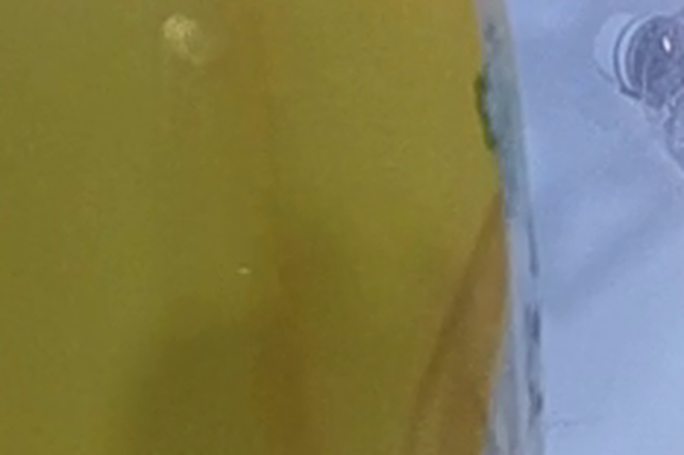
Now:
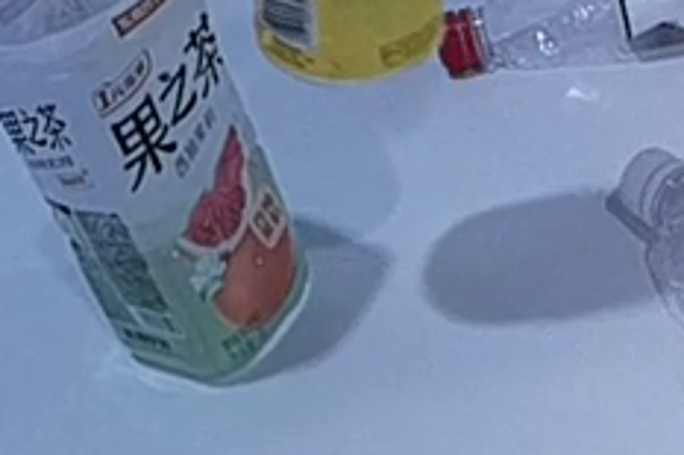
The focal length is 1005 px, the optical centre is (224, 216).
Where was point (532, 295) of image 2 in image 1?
[534, 196]
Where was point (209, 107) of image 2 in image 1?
hidden
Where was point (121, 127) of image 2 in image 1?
hidden
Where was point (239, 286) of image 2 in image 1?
hidden
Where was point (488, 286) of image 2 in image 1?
hidden
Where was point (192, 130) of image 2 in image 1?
hidden
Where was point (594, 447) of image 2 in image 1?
[619, 336]
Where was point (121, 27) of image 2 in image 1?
hidden
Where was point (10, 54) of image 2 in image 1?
out of view
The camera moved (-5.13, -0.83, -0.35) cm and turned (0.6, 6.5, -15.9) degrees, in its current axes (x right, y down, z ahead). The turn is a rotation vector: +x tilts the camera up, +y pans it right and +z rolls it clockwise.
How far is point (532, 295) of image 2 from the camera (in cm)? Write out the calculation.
Same point in image 1: (534, 196)
Lens distortion: too large to triangulate
Depth ≈ 40.0 cm
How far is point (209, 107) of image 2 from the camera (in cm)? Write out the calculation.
Same point in image 1: hidden, so can't triangulate
Depth ≈ 37.5 cm
